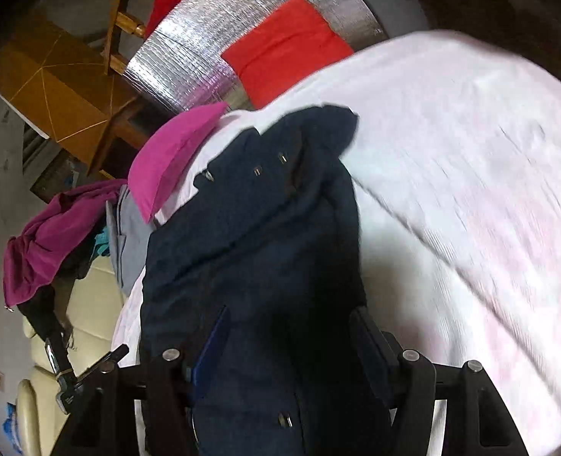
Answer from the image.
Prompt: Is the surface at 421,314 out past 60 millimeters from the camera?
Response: yes

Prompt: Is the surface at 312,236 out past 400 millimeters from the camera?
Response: no

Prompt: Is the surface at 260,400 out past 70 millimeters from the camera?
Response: yes

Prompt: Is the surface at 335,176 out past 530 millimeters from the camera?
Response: no

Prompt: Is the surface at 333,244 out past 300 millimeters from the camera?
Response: no

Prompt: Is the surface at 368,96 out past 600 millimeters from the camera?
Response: no

